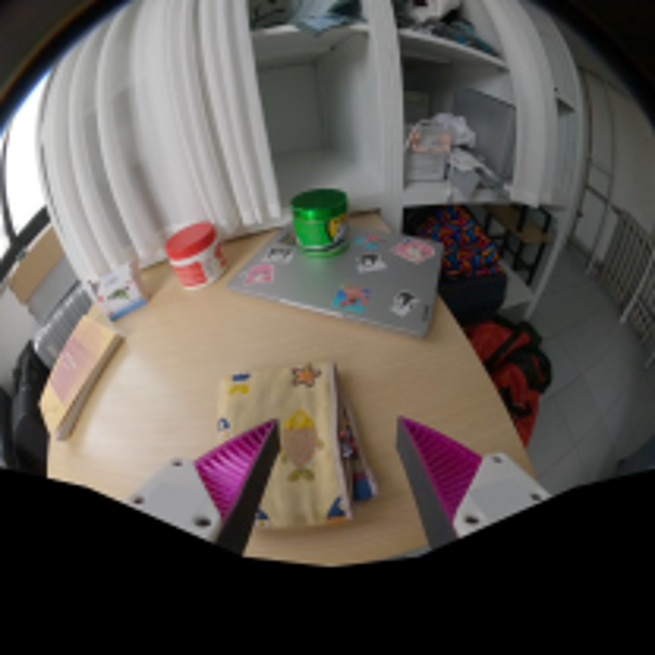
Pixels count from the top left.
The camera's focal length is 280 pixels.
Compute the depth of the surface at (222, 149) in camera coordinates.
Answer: 36.6 cm
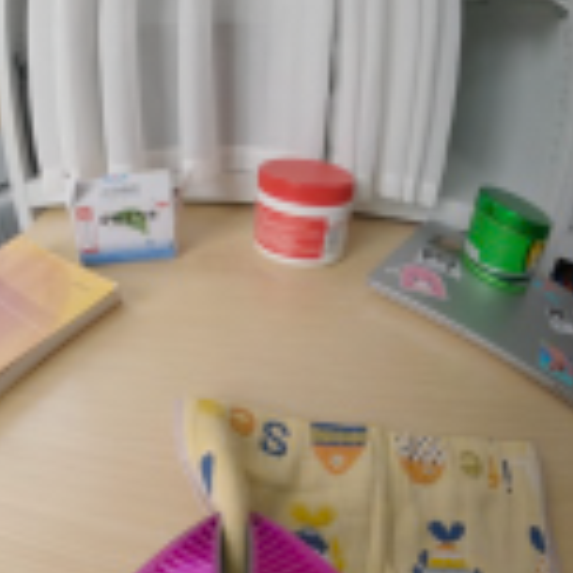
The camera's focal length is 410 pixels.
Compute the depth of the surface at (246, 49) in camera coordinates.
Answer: 40.6 cm
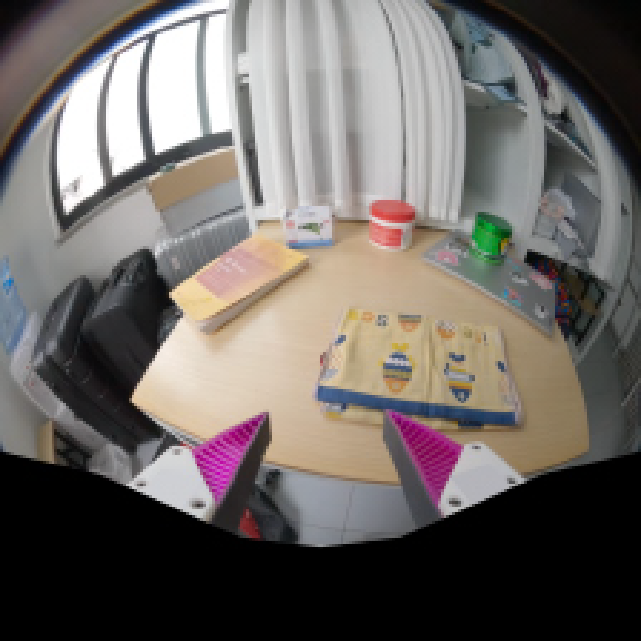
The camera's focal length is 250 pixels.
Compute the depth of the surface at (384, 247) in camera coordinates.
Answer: 50.0 cm
